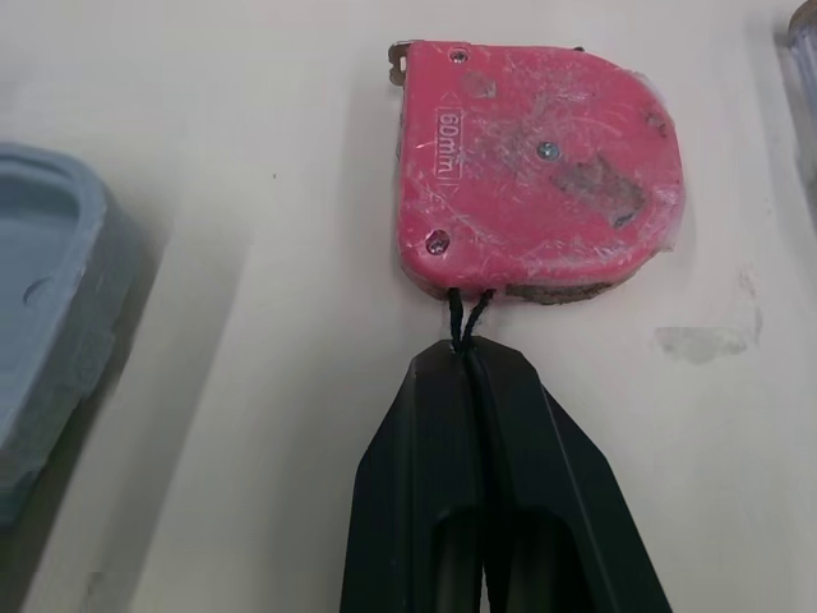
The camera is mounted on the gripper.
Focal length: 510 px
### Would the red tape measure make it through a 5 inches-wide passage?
Yep.

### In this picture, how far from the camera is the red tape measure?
4.2 inches.

